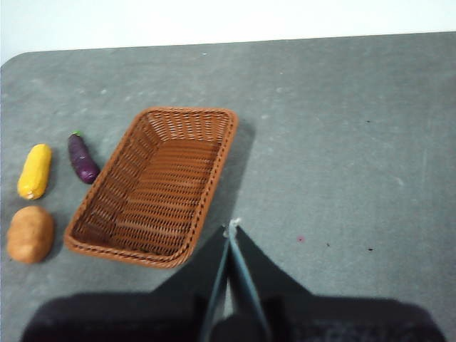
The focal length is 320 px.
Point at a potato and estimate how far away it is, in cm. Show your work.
Location: (30, 231)
Edges: (29, 263), (32, 206)
Span in pixels = √((32 − 29)² + (263 − 206)²) = 57 px
Real span ≈ 8.5 cm
Distance from the camera = focal length × real span ÷ span in pixels = 320 × 8.5 ÷ 57 = 47.7 cm
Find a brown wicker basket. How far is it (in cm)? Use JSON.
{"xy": [141, 213], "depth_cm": 49.9}
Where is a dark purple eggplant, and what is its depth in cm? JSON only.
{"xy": [86, 169], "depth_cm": 55.4}
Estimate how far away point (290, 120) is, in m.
0.59
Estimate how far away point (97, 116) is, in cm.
69.4
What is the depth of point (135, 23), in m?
0.81
